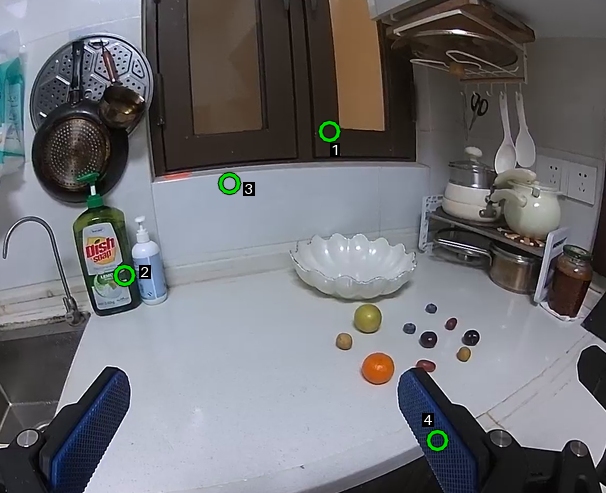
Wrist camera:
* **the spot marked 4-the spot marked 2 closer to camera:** spot marked 4
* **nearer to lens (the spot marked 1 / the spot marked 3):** spot marked 3
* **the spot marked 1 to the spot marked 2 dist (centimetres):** 63.2
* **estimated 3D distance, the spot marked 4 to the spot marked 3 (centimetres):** 71.5
